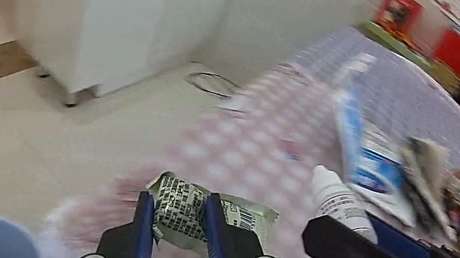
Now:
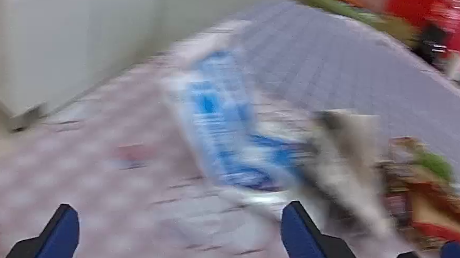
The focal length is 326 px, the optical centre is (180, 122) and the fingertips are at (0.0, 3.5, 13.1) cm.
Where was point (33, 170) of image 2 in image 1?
[222, 147]
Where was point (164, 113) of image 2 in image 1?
[302, 117]
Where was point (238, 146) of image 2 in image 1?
[359, 154]
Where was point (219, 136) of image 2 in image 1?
[355, 144]
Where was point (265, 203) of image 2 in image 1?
[381, 201]
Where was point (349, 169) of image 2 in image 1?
[426, 187]
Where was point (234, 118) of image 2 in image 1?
[358, 132]
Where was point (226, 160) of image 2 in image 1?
[355, 164]
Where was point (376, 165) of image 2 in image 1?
[442, 188]
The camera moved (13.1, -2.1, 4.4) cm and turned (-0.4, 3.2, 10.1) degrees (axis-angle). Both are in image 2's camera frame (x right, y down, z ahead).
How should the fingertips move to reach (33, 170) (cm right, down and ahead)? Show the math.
Same point in image 1: (222, 147)
Lens distortion: too large to triangulate
Depth ≈ 22.4 cm
Right of the camera ≈ -11.0 cm
Down from the camera ≈ 3.6 cm
Offset = (right, down, depth) − fingertips = (-11.0, 3.6, 22.4) − (0.0, 3.5, 13.1) = (-11.0, 0.1, 9.3) cm
Between the fingers? no
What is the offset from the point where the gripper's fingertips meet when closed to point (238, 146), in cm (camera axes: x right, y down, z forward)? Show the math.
Same point in image 1: (359, 154)
Lens distortion: too large to triangulate
Depth ≈ 28.5 cm
Right of the camera = (x − centre x) × depth / focal length = (238 − 180) × 28.5 / 326 = 5.1 cm
Down from the camera = (y − centre y) × depth / focal length = (146 − 122) × 28.5 / 326 = 2.1 cm
Offset = (right, down, depth) − fingertips = (5.1, 2.1, 28.5) − (0.0, 3.5, 13.1) = (5.1, -1.4, 15.4) cm
Between the fingers? no
